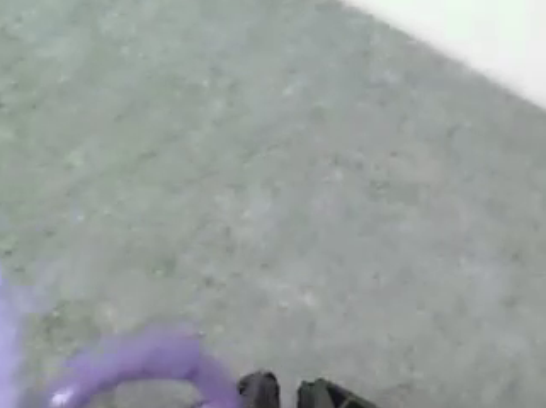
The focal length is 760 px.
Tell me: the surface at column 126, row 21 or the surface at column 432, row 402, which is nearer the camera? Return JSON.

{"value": "surface at column 432, row 402"}

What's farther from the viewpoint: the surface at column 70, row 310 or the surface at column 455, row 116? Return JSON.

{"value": "surface at column 455, row 116"}

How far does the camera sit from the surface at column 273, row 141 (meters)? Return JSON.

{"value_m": 0.341}

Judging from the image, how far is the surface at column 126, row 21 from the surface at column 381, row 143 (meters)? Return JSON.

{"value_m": 0.129}

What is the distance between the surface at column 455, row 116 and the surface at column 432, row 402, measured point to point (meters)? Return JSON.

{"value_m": 0.145}

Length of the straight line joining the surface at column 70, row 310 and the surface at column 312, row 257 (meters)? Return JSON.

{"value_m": 0.094}

